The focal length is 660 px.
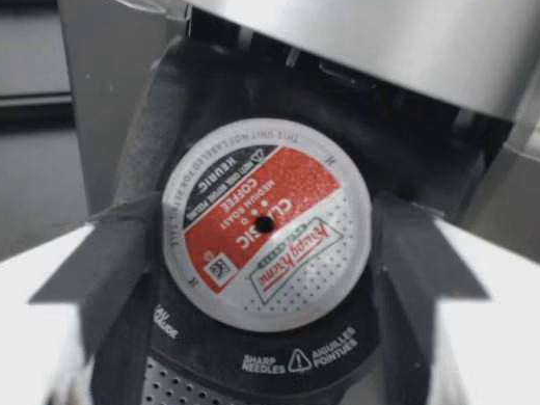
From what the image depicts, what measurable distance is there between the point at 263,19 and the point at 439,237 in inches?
2.62

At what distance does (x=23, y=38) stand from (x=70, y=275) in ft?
1.972

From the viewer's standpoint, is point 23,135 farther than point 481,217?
Yes

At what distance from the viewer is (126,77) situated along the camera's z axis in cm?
26.1

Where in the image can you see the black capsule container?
[280,356]

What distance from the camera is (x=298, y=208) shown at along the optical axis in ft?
0.406

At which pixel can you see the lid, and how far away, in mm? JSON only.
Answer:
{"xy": [363, 18], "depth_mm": 134}

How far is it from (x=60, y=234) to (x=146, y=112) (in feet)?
1.119

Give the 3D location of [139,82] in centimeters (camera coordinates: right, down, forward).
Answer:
(-5.1, -4.7, 26.0)

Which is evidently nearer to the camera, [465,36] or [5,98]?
[465,36]

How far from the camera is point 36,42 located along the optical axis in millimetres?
620

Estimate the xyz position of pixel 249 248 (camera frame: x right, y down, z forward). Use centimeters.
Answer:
(-0.4, 0.9, 12.5)

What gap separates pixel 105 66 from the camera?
263 millimetres

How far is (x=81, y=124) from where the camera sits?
0.967 ft

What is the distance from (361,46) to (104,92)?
164mm

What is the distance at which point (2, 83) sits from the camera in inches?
22.49

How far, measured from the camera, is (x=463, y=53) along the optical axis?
5.43 inches

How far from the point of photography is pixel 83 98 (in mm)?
282

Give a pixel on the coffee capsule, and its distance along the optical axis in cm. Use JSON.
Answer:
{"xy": [266, 221], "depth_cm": 12.4}

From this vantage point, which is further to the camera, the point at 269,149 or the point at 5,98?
the point at 5,98
